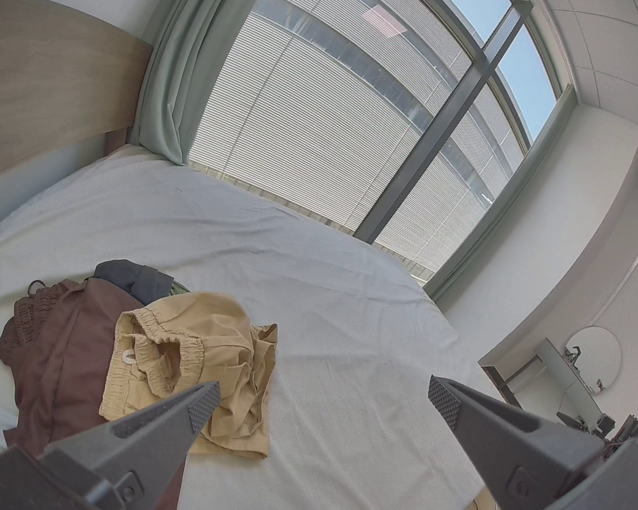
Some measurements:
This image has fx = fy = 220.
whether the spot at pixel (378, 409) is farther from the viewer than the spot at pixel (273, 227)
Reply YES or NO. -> NO
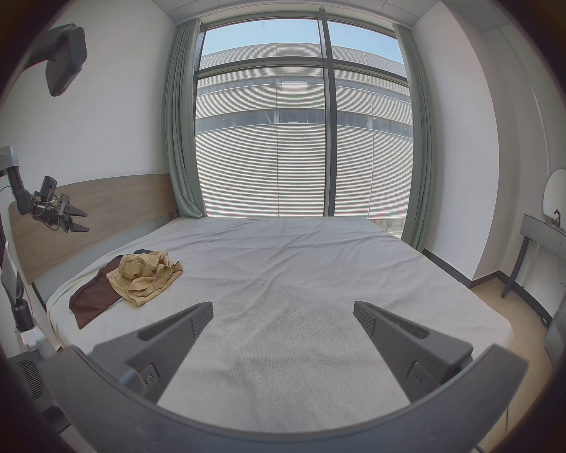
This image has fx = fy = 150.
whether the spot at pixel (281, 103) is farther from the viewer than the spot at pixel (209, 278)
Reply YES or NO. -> YES
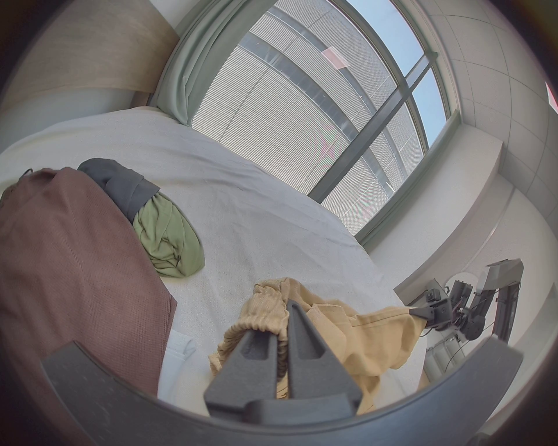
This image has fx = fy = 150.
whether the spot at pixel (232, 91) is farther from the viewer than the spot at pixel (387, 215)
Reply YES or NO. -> NO
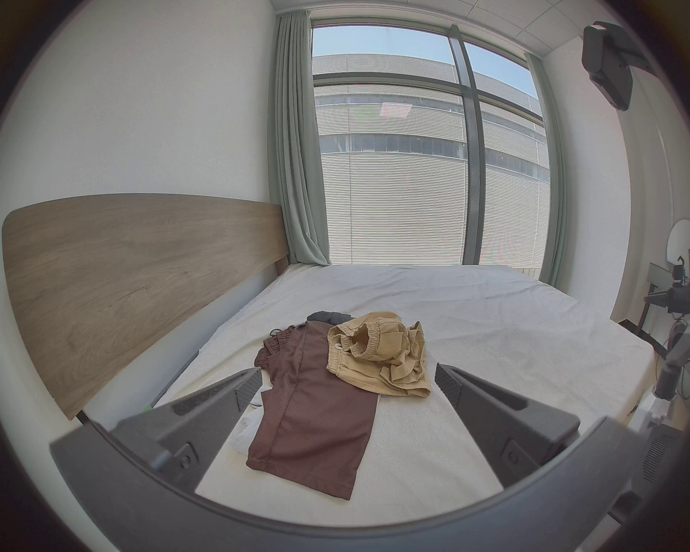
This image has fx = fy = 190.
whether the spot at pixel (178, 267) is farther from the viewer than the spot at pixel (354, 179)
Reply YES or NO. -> NO
